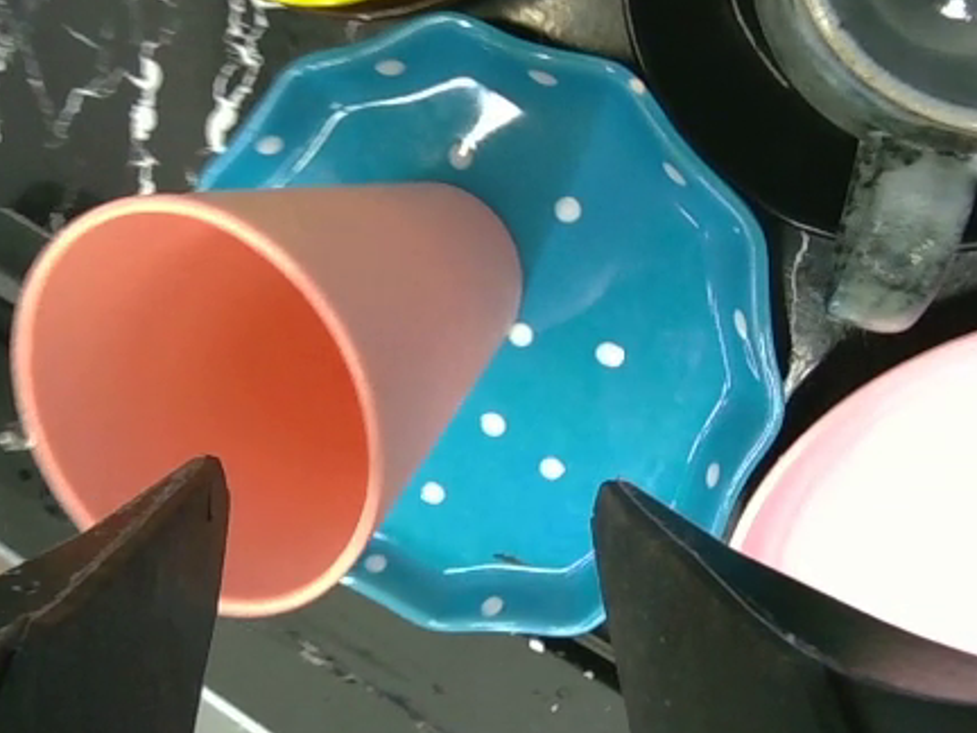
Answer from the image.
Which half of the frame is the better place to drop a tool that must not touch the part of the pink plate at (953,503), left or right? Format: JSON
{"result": "left"}
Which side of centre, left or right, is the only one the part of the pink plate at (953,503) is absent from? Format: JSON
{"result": "left"}
